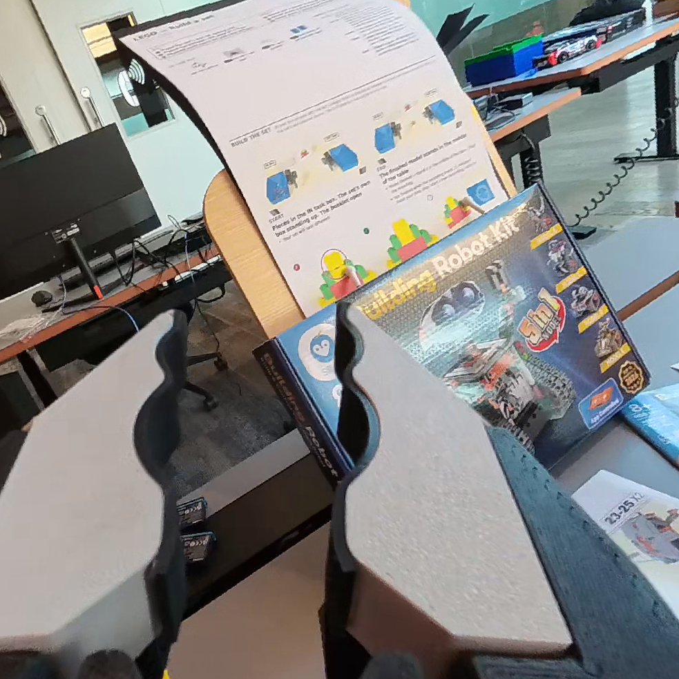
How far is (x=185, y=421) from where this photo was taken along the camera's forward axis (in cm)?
234.7

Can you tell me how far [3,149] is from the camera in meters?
3.773

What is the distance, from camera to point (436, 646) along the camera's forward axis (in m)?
0.064

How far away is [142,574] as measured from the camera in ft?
0.216

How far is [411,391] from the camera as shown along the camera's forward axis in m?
0.105

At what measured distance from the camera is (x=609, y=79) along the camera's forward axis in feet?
8.481

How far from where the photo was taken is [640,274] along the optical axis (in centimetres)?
83.8
